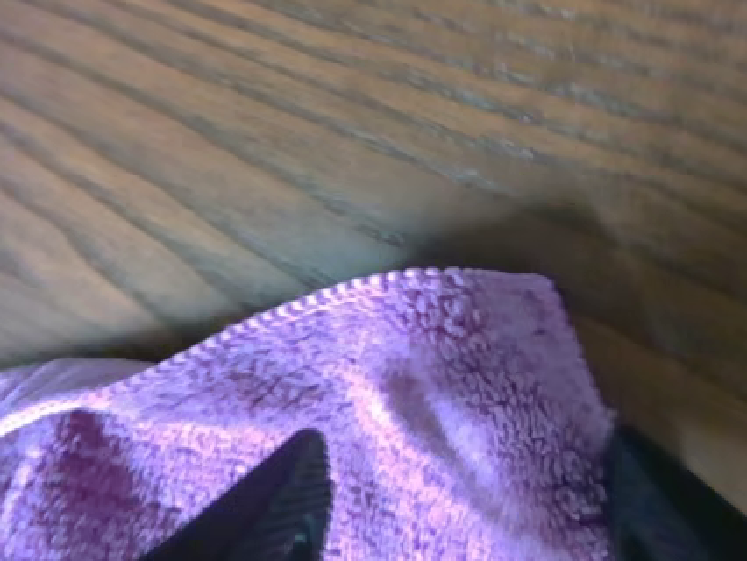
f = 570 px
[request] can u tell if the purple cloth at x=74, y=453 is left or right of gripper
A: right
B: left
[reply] B
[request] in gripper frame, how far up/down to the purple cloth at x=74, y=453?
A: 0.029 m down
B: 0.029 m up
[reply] A
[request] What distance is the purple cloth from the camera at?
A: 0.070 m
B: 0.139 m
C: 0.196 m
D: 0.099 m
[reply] B
